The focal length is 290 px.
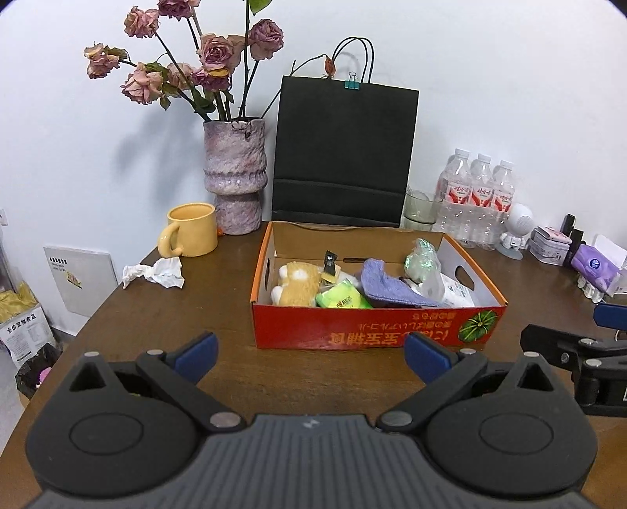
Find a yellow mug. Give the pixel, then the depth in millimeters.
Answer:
(192, 235), 501 millimeters

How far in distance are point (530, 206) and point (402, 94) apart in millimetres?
493

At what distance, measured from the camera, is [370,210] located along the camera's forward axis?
0.56 meters

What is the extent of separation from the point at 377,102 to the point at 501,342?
17.87 inches

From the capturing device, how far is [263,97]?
561 millimetres

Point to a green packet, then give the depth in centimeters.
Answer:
(341, 296), 36.2 centimeters

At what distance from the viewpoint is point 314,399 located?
28.7 centimetres

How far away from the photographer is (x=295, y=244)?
0.52 m

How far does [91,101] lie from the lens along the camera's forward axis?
556 millimetres

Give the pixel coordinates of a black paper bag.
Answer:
(341, 153)

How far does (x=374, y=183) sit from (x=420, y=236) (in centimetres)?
13.3

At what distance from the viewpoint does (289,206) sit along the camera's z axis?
1.862 feet

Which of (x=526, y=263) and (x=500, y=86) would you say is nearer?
(x=500, y=86)

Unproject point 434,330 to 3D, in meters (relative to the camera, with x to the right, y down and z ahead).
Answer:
(0.153, 0.085, 0.336)

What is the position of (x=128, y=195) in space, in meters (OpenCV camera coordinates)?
(-0.521, -0.190, 0.699)

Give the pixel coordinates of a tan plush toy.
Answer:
(296, 288)

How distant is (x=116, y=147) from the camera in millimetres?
628

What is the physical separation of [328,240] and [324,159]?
15.2 cm

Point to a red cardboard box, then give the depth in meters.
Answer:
(353, 329), 0.326 meters

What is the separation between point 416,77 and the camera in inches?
20.19

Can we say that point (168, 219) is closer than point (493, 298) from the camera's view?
No

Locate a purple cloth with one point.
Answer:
[386,284]

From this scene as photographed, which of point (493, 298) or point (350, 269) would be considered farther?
point (350, 269)
